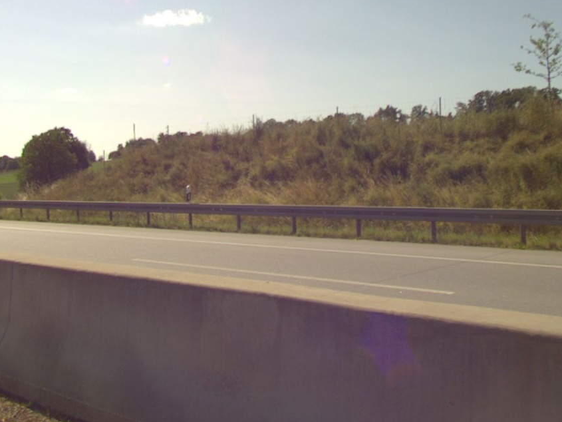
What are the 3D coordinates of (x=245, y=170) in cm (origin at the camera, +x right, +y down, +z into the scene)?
(-146, -163, 2687)

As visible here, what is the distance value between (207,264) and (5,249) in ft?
17.4

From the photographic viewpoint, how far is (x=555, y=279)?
9286 millimetres

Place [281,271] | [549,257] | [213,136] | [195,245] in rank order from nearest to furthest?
[281,271] < [549,257] < [195,245] < [213,136]

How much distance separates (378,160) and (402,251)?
1011cm

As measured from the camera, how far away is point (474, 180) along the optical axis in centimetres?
2077

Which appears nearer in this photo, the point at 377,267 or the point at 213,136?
the point at 377,267

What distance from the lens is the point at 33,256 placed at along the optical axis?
494 inches

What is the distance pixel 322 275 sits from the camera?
9664 millimetres

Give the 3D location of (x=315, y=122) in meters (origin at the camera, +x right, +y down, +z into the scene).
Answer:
(1.41, -3.62, 27.93)

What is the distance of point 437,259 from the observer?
11.9 m

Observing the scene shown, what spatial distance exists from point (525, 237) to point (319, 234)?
5053 millimetres

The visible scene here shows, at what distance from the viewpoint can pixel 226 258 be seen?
1209cm

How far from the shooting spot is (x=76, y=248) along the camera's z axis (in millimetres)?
14300

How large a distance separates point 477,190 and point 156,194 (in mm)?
13338

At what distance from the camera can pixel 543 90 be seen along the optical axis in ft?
71.8

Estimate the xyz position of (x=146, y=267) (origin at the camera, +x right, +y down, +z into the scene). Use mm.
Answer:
(-2207, 887, 10748)

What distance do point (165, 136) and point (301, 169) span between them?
1087 cm

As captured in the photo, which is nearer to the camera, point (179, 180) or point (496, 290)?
point (496, 290)

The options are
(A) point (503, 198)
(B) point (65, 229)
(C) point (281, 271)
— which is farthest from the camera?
(B) point (65, 229)

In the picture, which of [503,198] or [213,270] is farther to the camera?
[503,198]

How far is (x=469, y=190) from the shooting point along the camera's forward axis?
19985 mm

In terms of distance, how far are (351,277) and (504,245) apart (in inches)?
243
